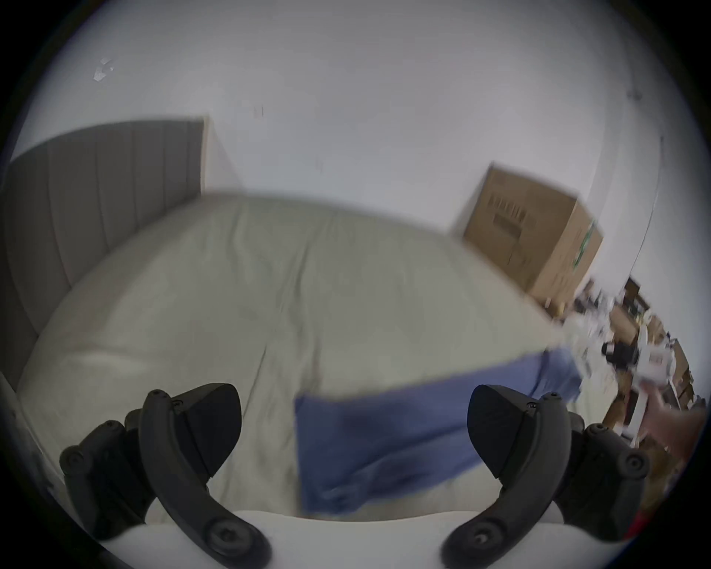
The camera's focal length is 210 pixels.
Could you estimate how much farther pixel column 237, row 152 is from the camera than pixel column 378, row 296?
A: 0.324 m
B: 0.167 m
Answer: A: 0.324 m
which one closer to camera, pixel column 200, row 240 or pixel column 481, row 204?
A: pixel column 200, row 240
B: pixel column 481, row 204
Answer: A: pixel column 200, row 240
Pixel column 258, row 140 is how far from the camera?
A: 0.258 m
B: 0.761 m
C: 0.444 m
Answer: B: 0.761 m
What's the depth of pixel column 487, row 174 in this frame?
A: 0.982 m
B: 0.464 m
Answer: A: 0.982 m
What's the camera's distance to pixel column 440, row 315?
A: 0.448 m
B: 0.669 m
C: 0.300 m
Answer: A: 0.448 m
